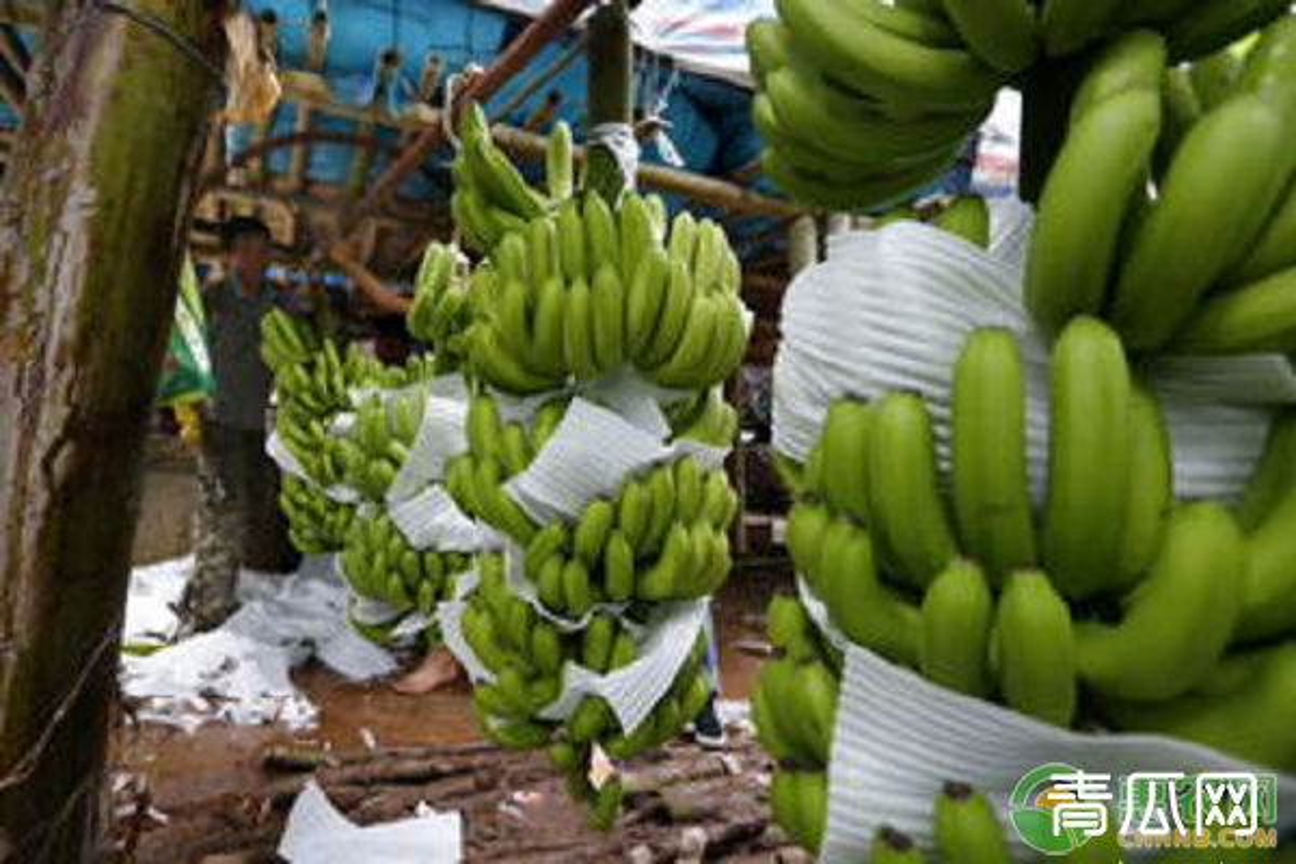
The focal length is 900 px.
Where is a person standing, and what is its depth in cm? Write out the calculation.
Pixel: (236, 435)
Opposite edges: (219, 625), (249, 219)
Size in pixels = sqrt((249 - 219)^2 + (625 - 219)^2) = 407 px
True size ≈ 171.4 cm
Depth = focal length * true size / size in pixels = 900 * 171.4 / 407 = 379.0 cm
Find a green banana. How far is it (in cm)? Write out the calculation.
Pixel: (1087, 459)
Opposite edges: (1083, 597), (1091, 318)
Size in pixels = sqrt((1091 - 1083)^2 + (597 - 318)^2) = 279 px
True size ≈ 16.3 cm
Depth = focal length * true size / size in pixels = 900 * 16.3 / 279 = 52.6 cm
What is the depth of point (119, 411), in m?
0.94
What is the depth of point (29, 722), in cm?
86.9
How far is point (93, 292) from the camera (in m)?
0.90
